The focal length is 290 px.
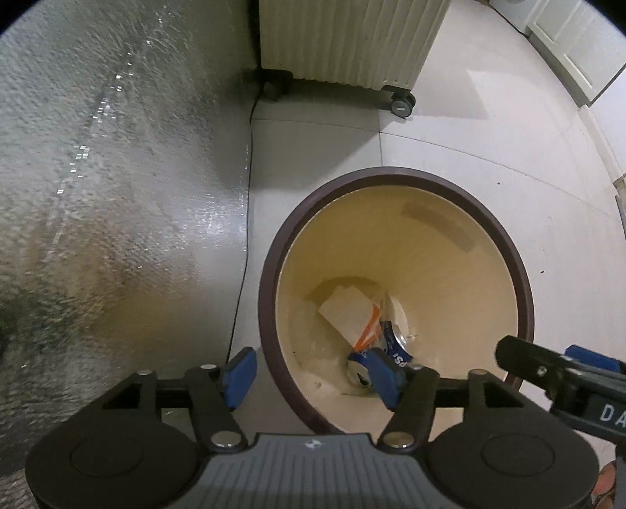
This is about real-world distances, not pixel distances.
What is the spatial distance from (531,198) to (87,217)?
82.7cm

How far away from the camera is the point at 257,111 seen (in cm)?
53.7

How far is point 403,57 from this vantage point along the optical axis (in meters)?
0.420

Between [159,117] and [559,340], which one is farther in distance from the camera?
[559,340]

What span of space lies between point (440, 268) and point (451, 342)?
0.304 ft

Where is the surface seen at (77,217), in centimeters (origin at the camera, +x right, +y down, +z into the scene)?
(-12.0, -3.5, 11.0)

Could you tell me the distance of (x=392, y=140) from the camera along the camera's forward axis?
550 mm

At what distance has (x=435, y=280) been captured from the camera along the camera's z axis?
13.57 inches

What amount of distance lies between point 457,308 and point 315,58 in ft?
1.707

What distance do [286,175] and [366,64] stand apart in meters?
0.292

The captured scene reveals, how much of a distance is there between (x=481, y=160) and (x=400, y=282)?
43.4cm

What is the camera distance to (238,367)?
0.108 m

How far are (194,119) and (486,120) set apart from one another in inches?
30.59

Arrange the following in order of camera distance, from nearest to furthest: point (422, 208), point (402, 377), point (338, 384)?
1. point (402, 377)
2. point (422, 208)
3. point (338, 384)

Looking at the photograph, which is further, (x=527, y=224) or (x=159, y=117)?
(x=527, y=224)

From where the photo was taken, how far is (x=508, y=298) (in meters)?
0.236

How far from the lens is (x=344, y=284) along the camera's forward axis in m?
0.449

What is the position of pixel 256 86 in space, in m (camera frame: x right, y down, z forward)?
(-0.115, -0.409, 0.490)

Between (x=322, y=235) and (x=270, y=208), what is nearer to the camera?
(x=322, y=235)

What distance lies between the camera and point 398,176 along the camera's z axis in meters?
0.233

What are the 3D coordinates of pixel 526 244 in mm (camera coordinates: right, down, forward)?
(485, -95, 525)

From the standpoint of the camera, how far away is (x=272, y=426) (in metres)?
0.406

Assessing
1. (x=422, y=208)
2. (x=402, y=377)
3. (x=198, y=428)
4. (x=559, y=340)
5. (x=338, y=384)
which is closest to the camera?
(x=198, y=428)
